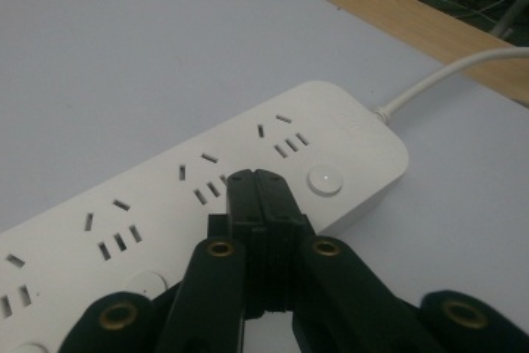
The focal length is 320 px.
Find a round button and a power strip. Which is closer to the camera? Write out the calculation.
Round button: at (324, 175), depth ≈ 13.7 cm
Power strip: at (2, 300), depth ≈ 11.0 cm
Compare the depths: 11.0 < 13.7
Answer: power strip
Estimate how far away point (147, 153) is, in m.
0.181
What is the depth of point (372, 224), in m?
0.161
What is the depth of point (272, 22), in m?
0.247
